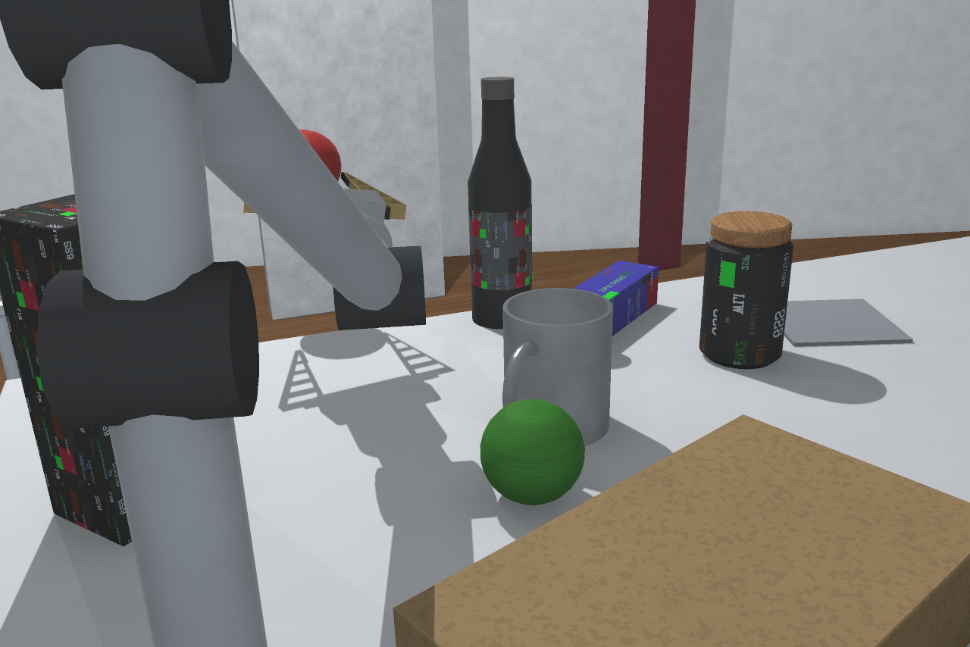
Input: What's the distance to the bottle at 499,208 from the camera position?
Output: 80 centimeters
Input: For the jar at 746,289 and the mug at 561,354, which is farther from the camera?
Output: the jar
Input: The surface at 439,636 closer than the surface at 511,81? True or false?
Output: true
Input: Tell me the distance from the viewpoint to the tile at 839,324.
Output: 82 centimeters
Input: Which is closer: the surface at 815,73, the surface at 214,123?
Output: the surface at 214,123
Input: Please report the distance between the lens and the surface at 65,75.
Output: 28 centimeters
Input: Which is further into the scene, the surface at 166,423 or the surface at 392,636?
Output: the surface at 392,636
